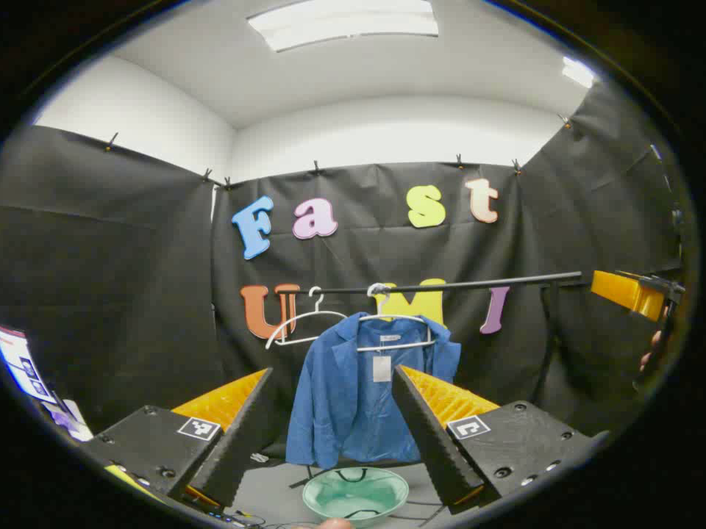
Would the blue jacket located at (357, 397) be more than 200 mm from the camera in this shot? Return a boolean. true
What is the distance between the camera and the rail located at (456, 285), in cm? Roughly 44.3 cm from the viewpoint.
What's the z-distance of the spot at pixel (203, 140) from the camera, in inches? Approximately 59.5 in.
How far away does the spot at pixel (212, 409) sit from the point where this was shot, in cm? 7.8 cm.
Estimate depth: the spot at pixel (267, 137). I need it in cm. I'd say 179.9 cm.
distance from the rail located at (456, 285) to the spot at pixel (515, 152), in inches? That's roughly 72.9 in.
